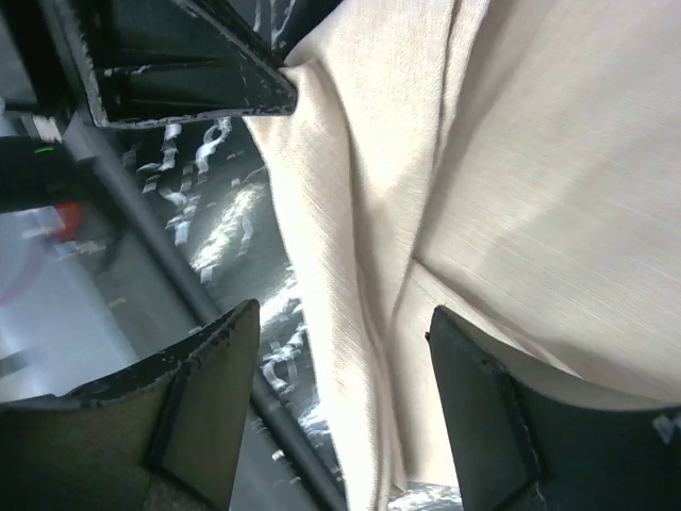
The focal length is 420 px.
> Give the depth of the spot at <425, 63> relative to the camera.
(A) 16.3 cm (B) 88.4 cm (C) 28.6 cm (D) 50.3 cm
(A)
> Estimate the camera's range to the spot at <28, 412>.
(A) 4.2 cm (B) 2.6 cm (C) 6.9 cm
(A)
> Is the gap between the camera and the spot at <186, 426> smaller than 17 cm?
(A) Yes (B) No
(A)
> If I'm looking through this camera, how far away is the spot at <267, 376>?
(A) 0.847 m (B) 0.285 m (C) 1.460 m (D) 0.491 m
(B)
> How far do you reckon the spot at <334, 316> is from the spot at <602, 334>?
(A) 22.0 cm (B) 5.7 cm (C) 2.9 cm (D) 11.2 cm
(D)
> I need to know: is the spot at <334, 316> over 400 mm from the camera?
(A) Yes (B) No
(B)
